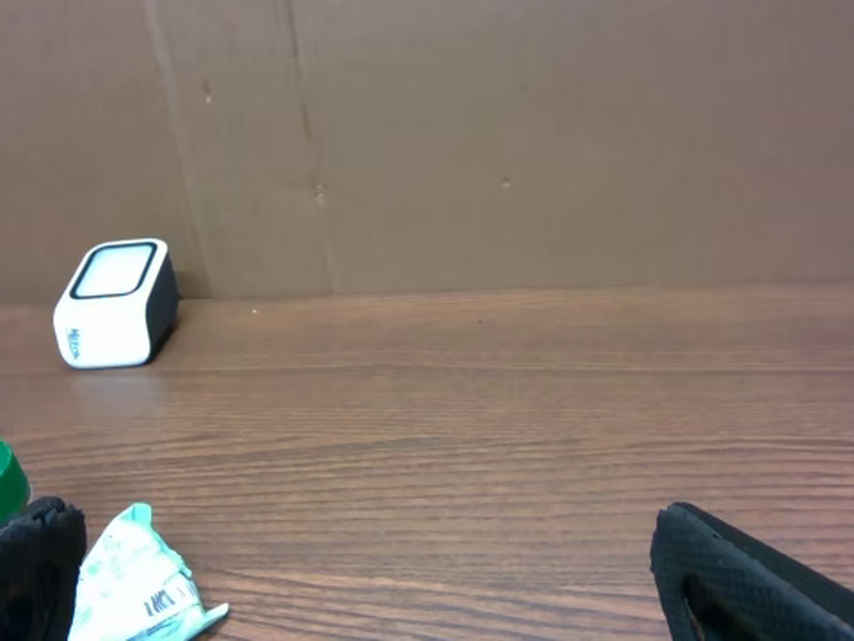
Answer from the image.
If the soft white-and-green Kleenex tissue pack slid straight away from the gripper, which way would it move across this image, right or left? -> left
Could a small leftward step, from the camera's view, help line the gripper up with the soft white-and-green Kleenex tissue pack? -> yes
